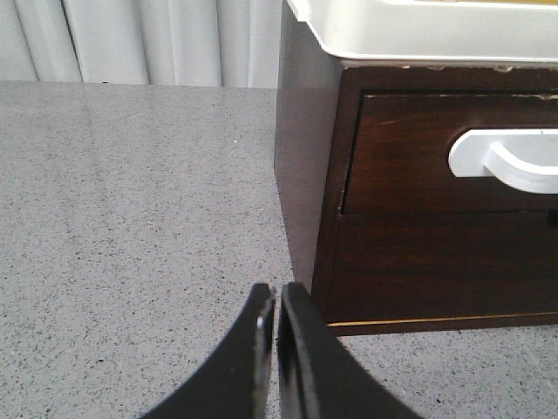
Report the depth value at the spot at pixel (265, 185). A rough figure will do.
Answer: The scene depth at the spot at pixel (265, 185) is 49 centimeters.
Is it the spot at pixel (122, 189) or the spot at pixel (502, 236) that's closer to the camera?
Answer: Comparing how far the spot at pixel (122, 189) and the spot at pixel (502, 236) are from the camera, the nearer is the spot at pixel (502, 236).
Seen from the camera, which is farther off, the spot at pixel (132, 30) or the spot at pixel (396, 353)?
Answer: Of the pair the spot at pixel (132, 30) and the spot at pixel (396, 353), the one farther out is the spot at pixel (132, 30).
quick q: the spot at pixel (105, 77) under 36 centimeters from the cam?
Answer: Nope
Estimate how far from the lens the spot at pixel (509, 280) is. A rough figure will do.
Answer: The estimated depth of the spot at pixel (509, 280) from the camera is 31 centimeters.
